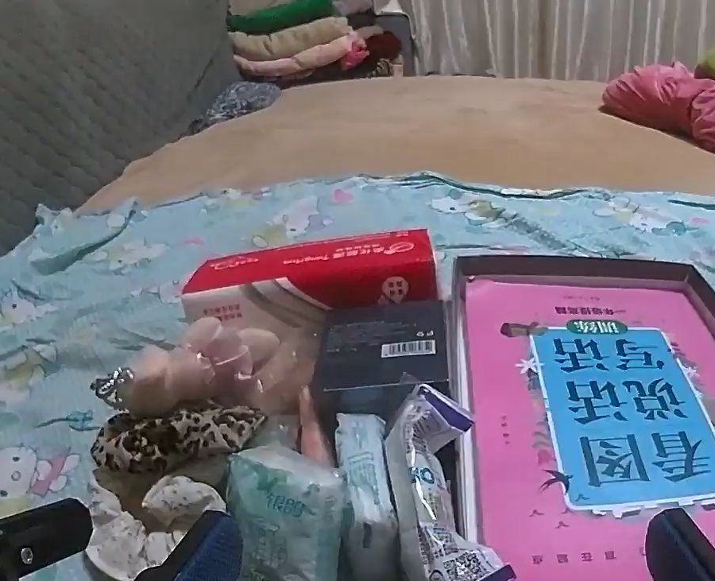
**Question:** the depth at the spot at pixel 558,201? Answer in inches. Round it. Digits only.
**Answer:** 24

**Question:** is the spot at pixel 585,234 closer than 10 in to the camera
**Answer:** no

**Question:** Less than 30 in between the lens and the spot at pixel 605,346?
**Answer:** yes

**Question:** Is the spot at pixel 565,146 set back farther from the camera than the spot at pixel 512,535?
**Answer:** yes

